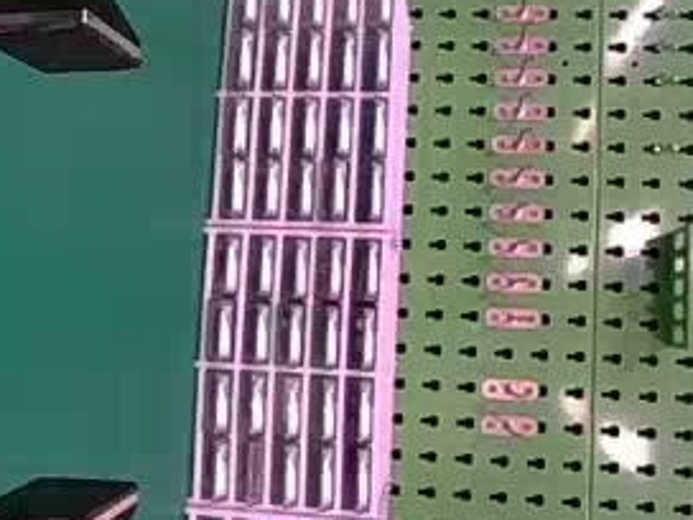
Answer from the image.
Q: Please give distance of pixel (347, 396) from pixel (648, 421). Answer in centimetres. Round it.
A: 42 cm
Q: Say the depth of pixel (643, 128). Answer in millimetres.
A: 746 mm
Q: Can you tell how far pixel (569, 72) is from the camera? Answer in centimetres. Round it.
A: 78 cm
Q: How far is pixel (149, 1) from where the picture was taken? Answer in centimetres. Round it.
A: 56 cm
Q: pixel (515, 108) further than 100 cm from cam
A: No
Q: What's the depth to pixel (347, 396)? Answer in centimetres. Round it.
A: 63 cm
